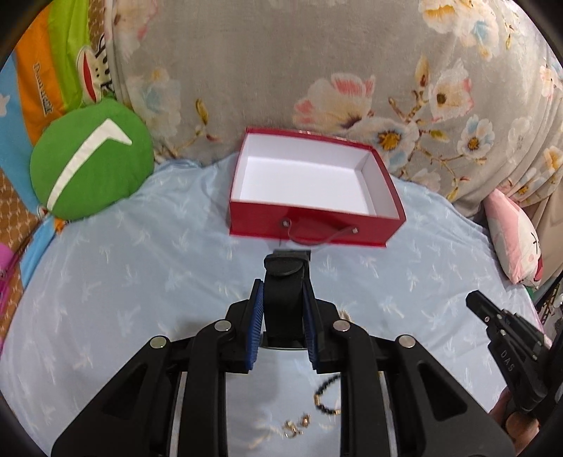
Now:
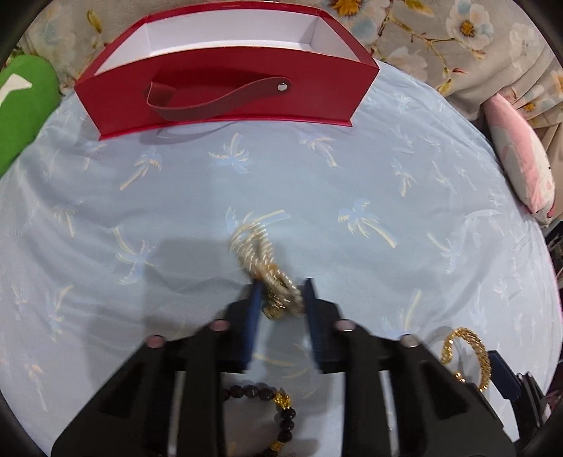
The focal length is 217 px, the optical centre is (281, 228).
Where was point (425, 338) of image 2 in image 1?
hidden
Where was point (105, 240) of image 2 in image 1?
hidden
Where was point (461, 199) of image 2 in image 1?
[447, 288]
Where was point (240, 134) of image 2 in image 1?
[330, 255]
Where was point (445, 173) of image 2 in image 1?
[439, 272]
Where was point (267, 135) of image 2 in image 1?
[343, 257]
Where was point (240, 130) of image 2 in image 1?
[329, 251]
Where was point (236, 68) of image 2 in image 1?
[335, 220]
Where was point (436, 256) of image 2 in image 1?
[425, 322]
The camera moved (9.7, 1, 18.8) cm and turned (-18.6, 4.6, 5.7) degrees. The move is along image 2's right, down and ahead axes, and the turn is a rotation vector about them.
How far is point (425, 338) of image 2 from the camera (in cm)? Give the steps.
Match in image 1: hidden, so can't triangulate
Depth ≈ 12.1 cm
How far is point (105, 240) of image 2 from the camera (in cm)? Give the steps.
Match in image 1: hidden, so can't triangulate
Depth ≈ 12.3 cm
